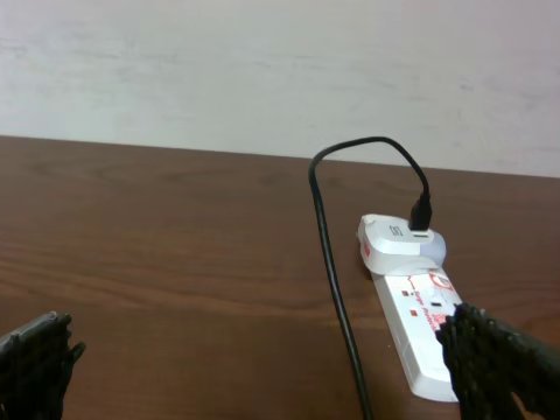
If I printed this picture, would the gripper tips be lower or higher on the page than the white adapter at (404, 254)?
lower
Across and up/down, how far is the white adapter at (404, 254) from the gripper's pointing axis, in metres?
right 0.13 metres, down 0.10 metres
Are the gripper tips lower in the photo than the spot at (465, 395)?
no
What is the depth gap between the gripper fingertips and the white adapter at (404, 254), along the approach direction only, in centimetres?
about 21 centimetres
